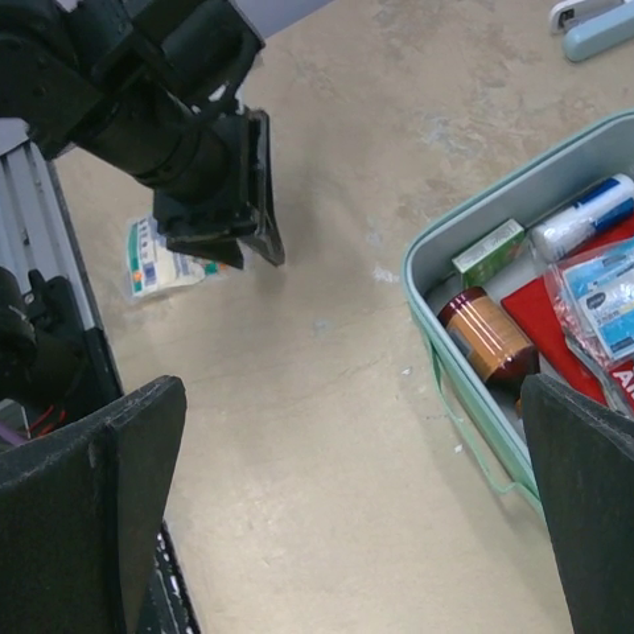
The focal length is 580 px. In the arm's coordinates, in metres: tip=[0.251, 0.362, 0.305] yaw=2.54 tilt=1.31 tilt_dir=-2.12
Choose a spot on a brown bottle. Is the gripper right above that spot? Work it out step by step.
Brown bottle: pixel (493, 342)
Spot straight below the gripper: (447, 506)
Error right in the image ~ 0.042 m
Error up in the image ~ 0.101 m
Image right, in the arm's axes = (cos(yaw), sin(yaw)) = (cos(2.54), sin(2.54)) = (-0.824, 0.566)
Image up, in the arm's axes = (-sin(yaw), cos(yaw)) = (-0.566, -0.824)
Move = error right * image right + error up * image up = 0.042 * (-0.824, 0.566) + 0.101 * (-0.566, -0.824) = (-0.092, -0.059) m
Target = tip + move = (0.251, 0.362) + (-0.092, -0.059) = (0.159, 0.303) m
Length of the move = sqrt((-0.092)**2 + (-0.059)**2) = 0.109 m
Lined up (within 0.02 m)? 0.109 >= 0.02, so no
